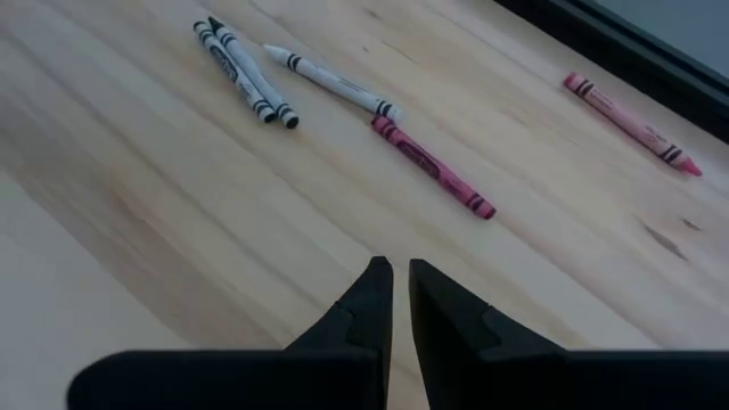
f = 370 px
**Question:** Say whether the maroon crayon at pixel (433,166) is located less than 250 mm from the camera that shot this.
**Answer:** yep

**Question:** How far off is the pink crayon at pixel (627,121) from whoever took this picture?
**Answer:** 214 mm

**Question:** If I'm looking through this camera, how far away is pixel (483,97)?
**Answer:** 219 mm

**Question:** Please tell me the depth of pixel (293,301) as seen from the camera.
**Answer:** 175 mm

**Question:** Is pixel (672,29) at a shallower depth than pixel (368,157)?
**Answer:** nope

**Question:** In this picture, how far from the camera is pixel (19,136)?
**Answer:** 196 mm

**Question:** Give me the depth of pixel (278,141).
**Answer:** 203 mm

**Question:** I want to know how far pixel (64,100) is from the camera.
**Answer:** 205 mm

